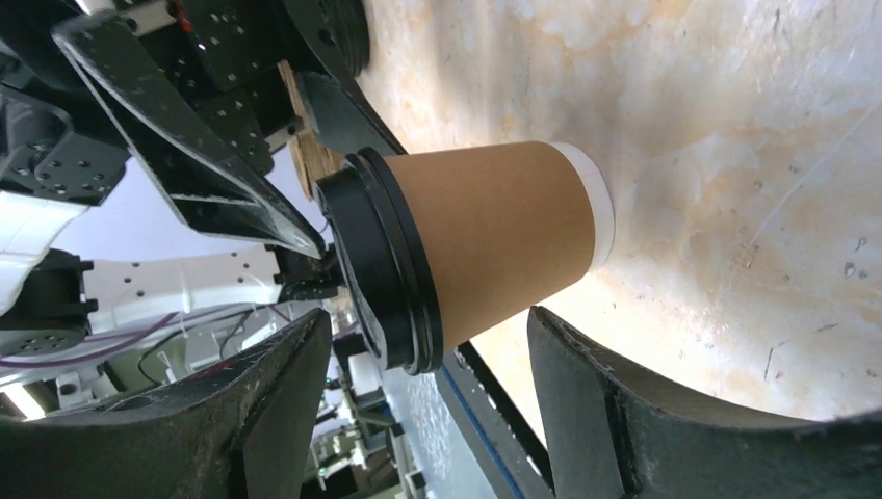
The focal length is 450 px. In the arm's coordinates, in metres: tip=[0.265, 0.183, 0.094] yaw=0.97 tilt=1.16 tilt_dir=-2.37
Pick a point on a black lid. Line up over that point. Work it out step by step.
Black lid: pixel (384, 262)
Spot straight below the gripper: (511, 288)
Offset right in the picture ≈ -0.007 m
Offset up in the picture ≈ 0.022 m
Picture right, in the arm's axes = (cos(yaw), sin(yaw)) = (cos(0.97), sin(0.97)) = (0.565, 0.825)
Picture up, in the arm's axes = (-sin(yaw), cos(yaw)) = (-0.825, 0.565)
Move = offset right × picture right + offset up × picture up = -0.007 × (0.565, 0.825) + 0.022 × (-0.825, 0.565) = (-0.022, 0.007) m
Target = tip + move = (0.265, 0.183) + (-0.022, 0.007) = (0.243, 0.190) m
Distance to move = √((-0.022)² + 0.007²) = 0.023 m
Already lined up (within 0.02 m)? 0.023 ≥ 0.02, so no
